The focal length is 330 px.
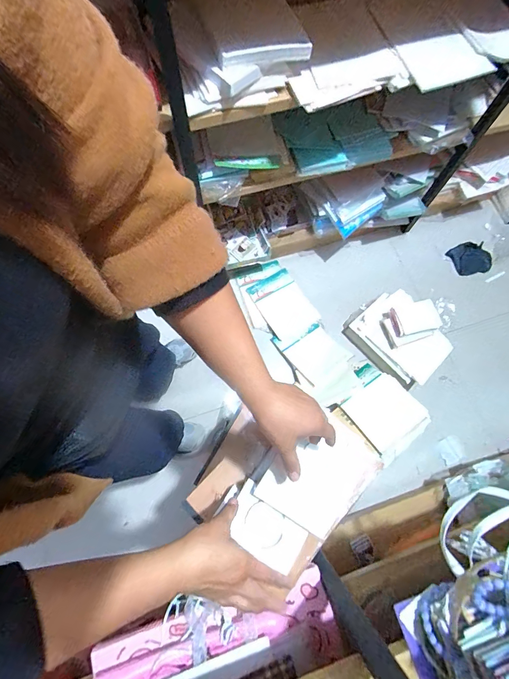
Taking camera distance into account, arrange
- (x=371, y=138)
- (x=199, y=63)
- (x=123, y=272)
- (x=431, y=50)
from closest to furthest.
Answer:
(x=123, y=272), (x=199, y=63), (x=431, y=50), (x=371, y=138)

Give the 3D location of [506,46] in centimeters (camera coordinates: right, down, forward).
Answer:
(56.5, -65.8, 74.9)

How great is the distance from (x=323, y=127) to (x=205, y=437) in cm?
101.1

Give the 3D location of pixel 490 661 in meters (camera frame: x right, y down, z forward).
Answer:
(0.248, 0.337, 0.350)

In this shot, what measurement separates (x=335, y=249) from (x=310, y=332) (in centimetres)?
37.1

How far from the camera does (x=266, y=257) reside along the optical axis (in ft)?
4.184

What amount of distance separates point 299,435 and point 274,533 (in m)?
0.180

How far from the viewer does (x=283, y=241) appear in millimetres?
1263

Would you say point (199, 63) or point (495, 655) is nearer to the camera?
point (495, 655)

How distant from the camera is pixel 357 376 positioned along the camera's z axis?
1115mm

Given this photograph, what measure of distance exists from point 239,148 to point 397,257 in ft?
2.644

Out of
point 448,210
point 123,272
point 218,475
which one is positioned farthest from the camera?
point 448,210

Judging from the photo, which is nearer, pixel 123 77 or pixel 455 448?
pixel 123 77

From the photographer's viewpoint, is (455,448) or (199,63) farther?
(455,448)

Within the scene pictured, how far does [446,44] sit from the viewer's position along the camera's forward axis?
73.7 cm

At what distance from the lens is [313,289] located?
1333mm

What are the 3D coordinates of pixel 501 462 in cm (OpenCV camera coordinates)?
(75.2, 37.5, 101.5)

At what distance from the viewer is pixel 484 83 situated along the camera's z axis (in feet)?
3.003

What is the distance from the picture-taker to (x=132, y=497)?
3.485 feet

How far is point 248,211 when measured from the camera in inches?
47.08

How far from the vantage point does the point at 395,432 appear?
3.301 feet

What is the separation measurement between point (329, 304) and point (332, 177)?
0.452 meters

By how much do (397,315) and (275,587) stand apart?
94.4 cm
